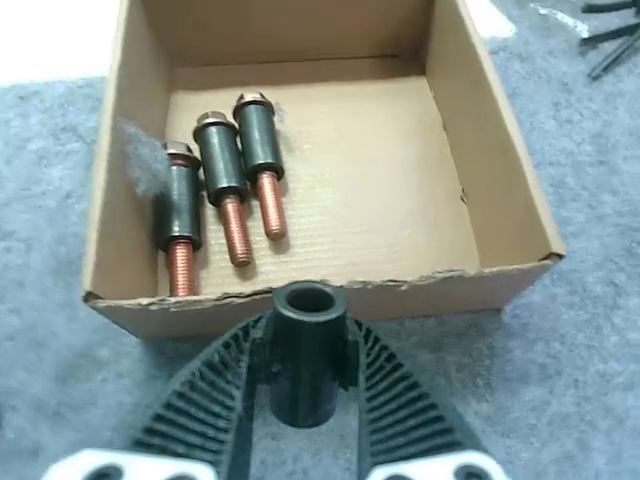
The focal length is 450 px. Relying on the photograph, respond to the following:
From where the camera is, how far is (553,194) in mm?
221

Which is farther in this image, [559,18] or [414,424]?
[559,18]

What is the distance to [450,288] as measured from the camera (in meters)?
0.156

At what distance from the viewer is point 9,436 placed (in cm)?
15.9

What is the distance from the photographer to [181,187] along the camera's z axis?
19.1cm

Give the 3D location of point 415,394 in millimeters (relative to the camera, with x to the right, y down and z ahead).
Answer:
(17, 32, 93)

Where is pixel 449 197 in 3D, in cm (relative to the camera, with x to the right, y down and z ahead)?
(5.6, -2.1, 21.5)

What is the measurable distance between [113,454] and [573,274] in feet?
0.634

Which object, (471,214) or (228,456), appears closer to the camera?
(228,456)

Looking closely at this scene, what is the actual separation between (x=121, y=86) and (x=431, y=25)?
0.155m

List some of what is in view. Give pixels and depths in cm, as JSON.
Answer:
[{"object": "black sleeve", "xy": [304, 349], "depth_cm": 11.1}, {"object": "cardboard box", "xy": [500, 189], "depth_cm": 18.1}]

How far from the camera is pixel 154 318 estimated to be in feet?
0.483

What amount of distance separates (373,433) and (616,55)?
0.280 meters

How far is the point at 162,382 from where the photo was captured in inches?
6.72

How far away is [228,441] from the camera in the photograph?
3.21 inches

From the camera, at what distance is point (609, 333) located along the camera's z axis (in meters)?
0.189

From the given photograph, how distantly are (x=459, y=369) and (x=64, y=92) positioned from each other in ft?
0.774

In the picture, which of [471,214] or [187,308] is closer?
[187,308]
